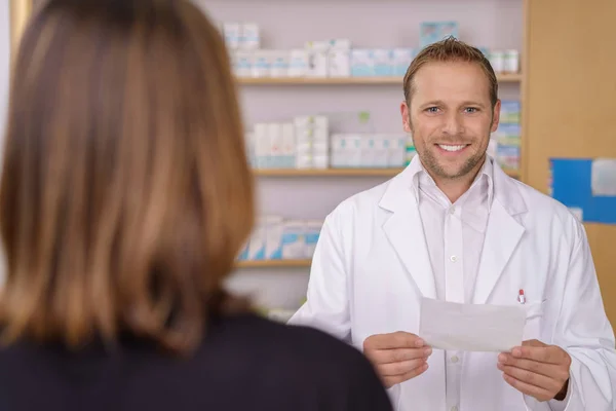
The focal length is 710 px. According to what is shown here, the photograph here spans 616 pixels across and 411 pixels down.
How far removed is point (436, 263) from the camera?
2086mm

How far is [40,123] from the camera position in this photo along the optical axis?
0.72 metres

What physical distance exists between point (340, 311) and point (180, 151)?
1488mm

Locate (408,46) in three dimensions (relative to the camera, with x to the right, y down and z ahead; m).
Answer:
(0.61, -0.97, 4.35)

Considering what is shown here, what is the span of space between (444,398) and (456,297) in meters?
0.28

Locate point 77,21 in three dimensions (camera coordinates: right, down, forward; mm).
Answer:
(-234, -187, 718)

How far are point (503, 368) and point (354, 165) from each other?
2.47m

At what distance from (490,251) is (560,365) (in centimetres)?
42

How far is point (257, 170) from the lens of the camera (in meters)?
4.10

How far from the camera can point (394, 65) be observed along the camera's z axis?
4066 millimetres

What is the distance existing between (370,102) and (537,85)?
982 millimetres

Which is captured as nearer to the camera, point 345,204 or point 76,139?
point 76,139

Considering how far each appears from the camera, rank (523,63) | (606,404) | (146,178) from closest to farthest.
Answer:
(146,178) → (606,404) → (523,63)

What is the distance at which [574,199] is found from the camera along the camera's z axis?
13.1ft

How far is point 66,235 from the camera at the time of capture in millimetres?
711

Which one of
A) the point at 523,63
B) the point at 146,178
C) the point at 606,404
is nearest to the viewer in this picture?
the point at 146,178

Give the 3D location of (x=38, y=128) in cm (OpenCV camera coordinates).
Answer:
(-27, -8, 72)

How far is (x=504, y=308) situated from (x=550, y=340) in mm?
498

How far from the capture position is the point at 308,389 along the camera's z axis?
29.1 inches

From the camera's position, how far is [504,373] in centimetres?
173

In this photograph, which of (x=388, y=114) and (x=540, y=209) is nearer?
(x=540, y=209)

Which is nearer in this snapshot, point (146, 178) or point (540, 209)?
point (146, 178)

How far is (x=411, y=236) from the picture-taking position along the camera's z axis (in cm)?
212
